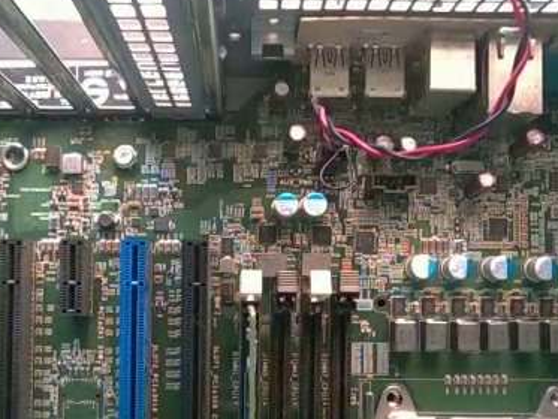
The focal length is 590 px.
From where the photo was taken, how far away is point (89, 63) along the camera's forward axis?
0.17m

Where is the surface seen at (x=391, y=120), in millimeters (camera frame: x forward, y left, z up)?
(210, -38, 30)

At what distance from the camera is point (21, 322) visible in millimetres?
191

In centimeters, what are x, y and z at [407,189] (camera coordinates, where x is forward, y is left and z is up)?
(20.4, -4.3, 0.6)

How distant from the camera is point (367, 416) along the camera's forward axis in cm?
19.2

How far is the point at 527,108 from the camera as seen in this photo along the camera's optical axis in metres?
0.18

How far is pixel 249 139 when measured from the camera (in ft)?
0.69

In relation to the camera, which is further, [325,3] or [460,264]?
[460,264]

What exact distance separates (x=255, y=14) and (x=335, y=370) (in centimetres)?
11.6

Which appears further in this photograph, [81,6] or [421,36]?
[421,36]

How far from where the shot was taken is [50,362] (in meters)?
0.19

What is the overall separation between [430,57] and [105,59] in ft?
0.32

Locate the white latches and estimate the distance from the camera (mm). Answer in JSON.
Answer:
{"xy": [252, 282], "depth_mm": 182}

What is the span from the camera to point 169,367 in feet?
0.64

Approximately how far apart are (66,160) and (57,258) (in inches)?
1.34

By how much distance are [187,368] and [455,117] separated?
0.12 meters

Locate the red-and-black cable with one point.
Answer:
[465, 141]

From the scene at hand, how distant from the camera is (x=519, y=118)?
7.60 inches
